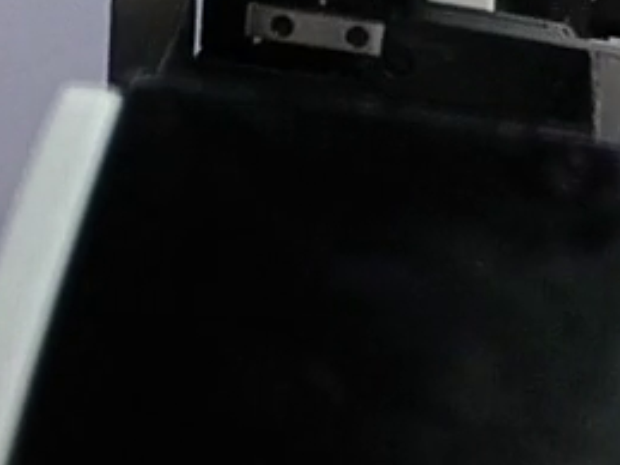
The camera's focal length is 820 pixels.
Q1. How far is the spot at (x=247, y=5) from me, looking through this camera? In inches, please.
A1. 8 in

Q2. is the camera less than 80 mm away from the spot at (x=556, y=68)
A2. no

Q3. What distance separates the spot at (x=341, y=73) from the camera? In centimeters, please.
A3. 21 cm

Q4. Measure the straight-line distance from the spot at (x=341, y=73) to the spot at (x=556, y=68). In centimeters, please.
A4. 6 cm

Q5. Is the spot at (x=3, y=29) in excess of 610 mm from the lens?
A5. yes

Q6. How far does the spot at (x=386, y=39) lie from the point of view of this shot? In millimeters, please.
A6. 191 mm

